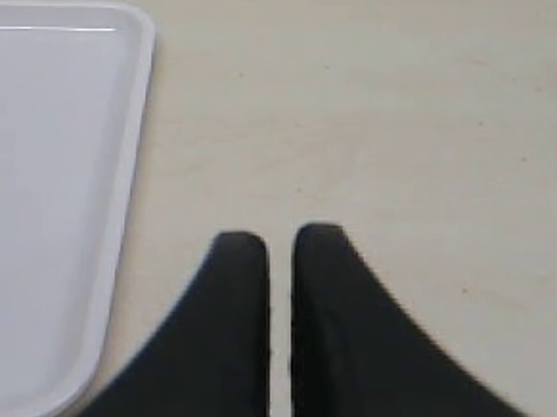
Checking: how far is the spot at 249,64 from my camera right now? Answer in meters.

Roughly 0.501 m.

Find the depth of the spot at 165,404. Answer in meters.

That's 0.077 m.

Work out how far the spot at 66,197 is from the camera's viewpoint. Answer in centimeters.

About 41.8 cm from the camera.

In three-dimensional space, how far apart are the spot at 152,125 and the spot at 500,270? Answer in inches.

About 7.0 in apart.

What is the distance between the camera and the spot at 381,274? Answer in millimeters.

Looks like 393 mm.

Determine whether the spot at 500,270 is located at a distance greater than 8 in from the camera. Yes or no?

Yes.

